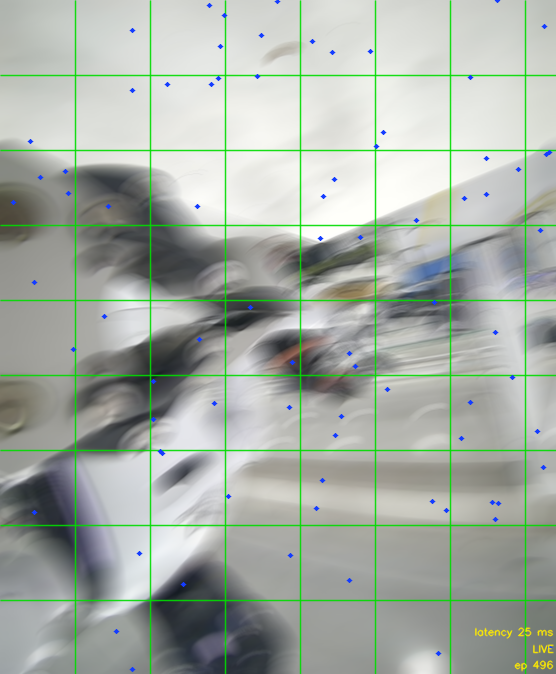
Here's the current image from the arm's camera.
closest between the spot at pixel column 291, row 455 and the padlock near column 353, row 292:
the padlock near column 353, row 292
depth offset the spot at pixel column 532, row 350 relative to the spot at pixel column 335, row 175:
2.99 metres
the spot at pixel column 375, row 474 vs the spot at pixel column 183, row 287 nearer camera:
the spot at pixel column 183, row 287
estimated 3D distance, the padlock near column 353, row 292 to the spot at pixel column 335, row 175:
0.32 metres
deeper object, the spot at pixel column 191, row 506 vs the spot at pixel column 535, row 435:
the spot at pixel column 535, row 435
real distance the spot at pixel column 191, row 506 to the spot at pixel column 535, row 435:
4.67 metres
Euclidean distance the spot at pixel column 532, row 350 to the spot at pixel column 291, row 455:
4.31 metres
